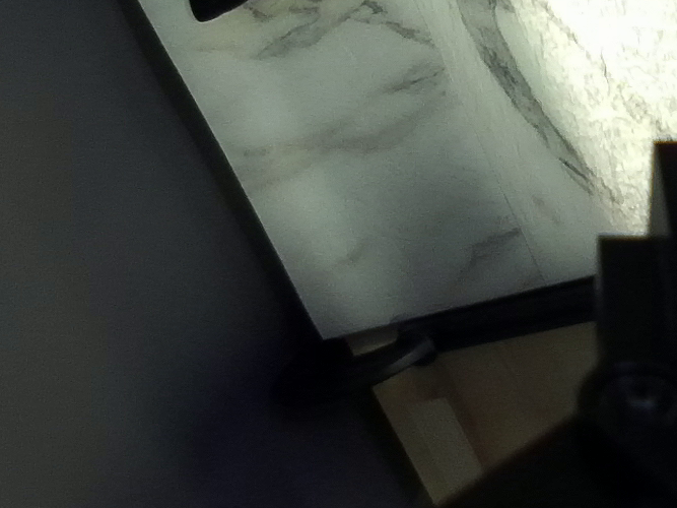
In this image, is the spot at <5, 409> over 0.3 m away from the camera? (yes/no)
yes

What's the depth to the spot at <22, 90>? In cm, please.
60.4 cm

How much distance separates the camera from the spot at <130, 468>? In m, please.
0.608 m

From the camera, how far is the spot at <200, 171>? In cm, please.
68.5 cm

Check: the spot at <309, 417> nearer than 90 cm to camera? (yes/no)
yes

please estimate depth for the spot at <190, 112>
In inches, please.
26.3 in

